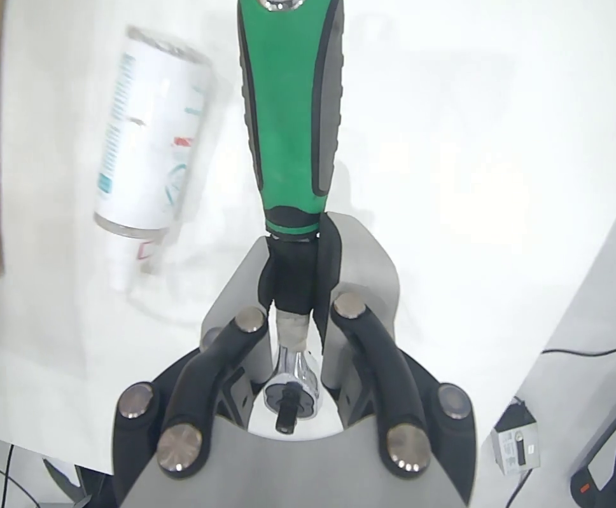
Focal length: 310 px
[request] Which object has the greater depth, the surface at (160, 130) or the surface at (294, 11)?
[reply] The surface at (160, 130)
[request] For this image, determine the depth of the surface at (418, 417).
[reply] ~0.067 m
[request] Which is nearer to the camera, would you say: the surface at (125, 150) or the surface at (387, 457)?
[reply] The surface at (387, 457)
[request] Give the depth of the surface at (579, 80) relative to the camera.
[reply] ~0.144 m
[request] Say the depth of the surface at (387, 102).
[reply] ~0.155 m
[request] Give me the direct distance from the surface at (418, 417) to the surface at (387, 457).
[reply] ~0.010 m
